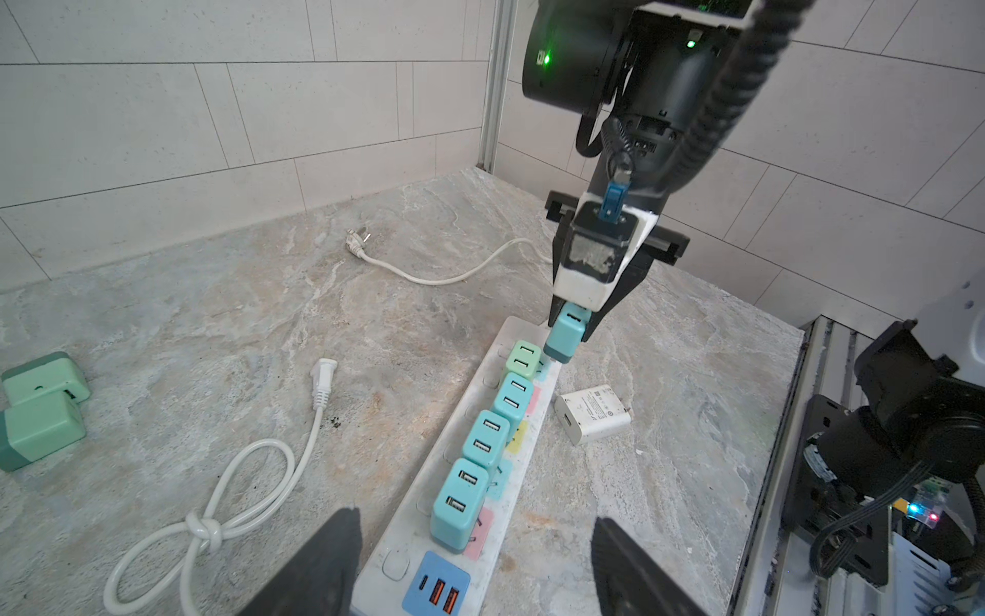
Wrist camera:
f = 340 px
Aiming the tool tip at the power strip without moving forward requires 6.3 cm left and 16.7 cm down.
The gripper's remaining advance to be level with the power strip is 7.7 cm.
